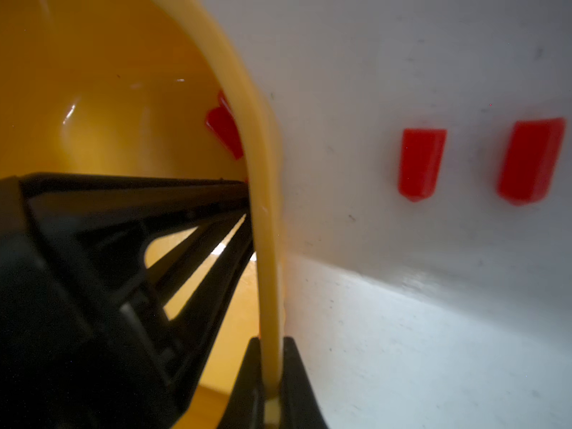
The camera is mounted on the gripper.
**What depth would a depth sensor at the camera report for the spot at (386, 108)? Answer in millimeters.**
92

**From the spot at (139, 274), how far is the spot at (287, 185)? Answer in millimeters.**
72

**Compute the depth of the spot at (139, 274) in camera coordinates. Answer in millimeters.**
57

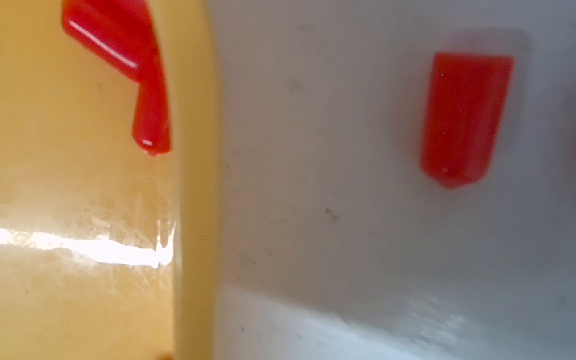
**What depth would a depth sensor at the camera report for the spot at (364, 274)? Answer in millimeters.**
116

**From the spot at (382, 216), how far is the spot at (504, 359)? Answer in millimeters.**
42

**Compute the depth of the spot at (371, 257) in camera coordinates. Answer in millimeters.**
115

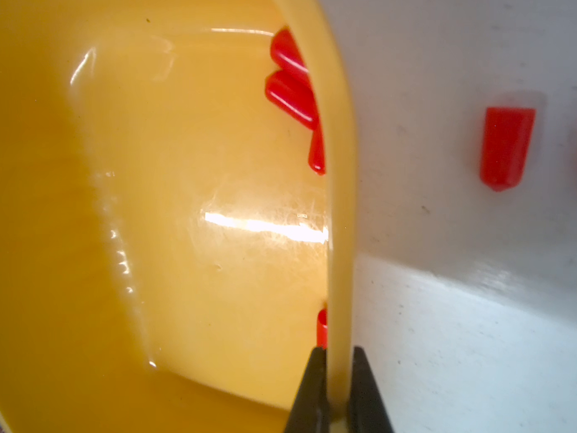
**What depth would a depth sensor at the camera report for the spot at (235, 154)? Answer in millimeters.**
129

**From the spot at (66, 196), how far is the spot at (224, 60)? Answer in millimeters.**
114

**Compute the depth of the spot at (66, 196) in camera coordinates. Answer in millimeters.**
165

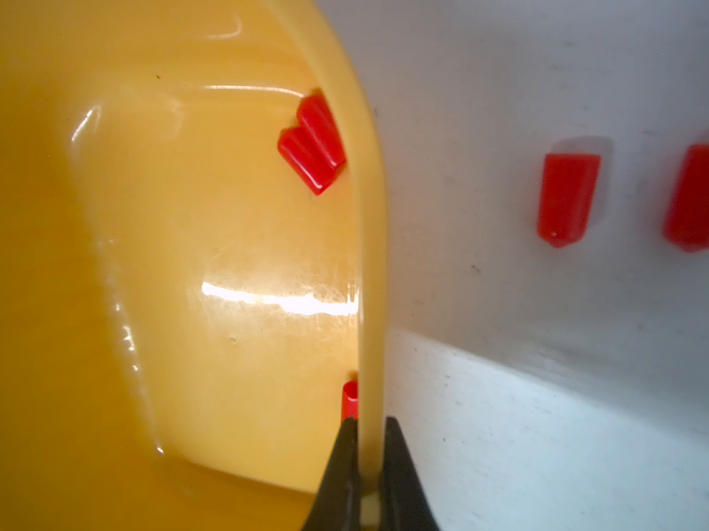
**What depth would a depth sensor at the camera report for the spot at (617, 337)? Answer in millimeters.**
92

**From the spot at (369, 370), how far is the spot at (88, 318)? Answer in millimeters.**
156

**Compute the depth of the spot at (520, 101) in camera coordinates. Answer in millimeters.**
84

